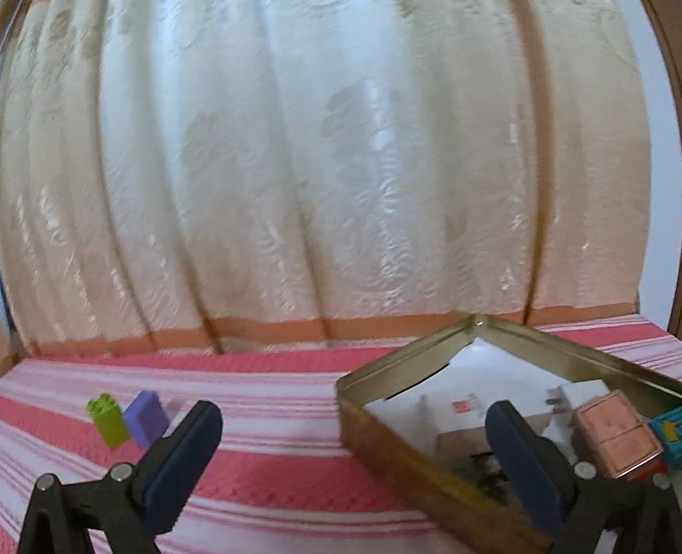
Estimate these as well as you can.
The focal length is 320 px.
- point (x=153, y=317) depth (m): 0.365
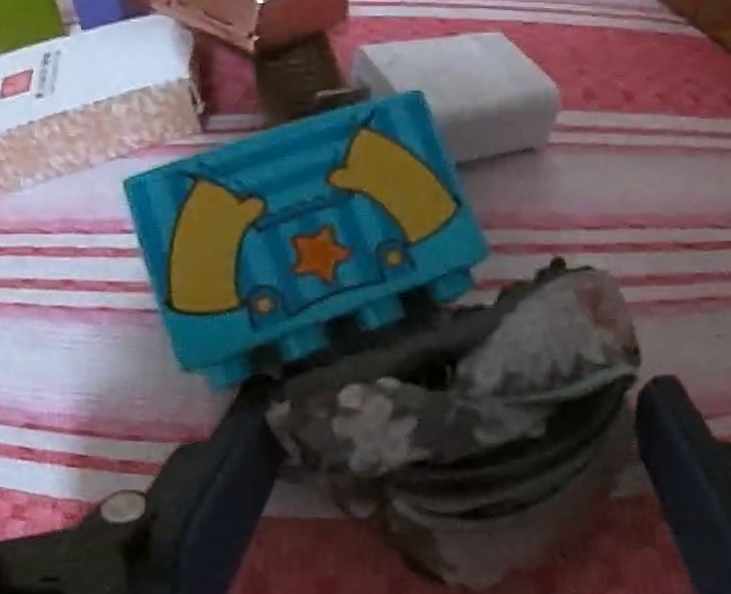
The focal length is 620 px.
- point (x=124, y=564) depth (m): 0.071
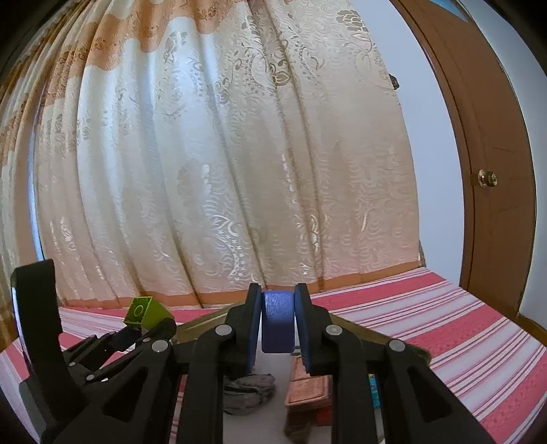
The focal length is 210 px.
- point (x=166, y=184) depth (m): 0.383
